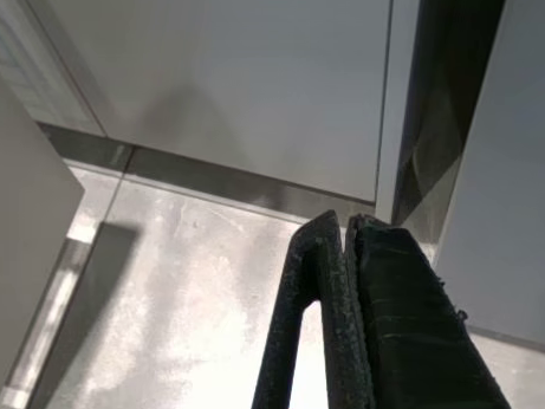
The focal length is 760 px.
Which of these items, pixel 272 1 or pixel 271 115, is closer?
pixel 272 1

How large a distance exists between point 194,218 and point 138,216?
67 millimetres

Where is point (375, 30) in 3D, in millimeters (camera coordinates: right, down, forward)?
(72, -120, 545)

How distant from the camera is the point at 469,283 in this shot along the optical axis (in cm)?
69.0

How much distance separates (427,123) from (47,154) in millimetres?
354

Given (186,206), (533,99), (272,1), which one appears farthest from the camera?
(186,206)

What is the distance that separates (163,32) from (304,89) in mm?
120

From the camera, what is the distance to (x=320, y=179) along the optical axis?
776 mm

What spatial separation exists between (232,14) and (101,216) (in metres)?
0.41

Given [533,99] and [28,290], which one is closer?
[533,99]

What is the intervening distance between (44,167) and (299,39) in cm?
30.1

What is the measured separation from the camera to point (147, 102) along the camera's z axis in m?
0.74

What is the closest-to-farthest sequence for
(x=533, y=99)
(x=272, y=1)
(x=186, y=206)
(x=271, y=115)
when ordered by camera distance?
(x=533, y=99), (x=272, y=1), (x=271, y=115), (x=186, y=206)

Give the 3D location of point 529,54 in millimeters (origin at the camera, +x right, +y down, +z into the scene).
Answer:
(128, -74, 388)

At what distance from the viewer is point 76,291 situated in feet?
2.89

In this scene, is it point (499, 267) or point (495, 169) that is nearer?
point (495, 169)

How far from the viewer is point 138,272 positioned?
0.88 m

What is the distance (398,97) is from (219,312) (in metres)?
0.35

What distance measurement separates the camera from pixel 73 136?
967 mm

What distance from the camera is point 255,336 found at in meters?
0.84

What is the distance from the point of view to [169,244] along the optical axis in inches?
34.80

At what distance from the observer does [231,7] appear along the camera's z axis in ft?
1.88

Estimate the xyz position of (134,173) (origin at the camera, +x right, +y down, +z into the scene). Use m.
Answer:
(-0.162, -0.037, 0.935)
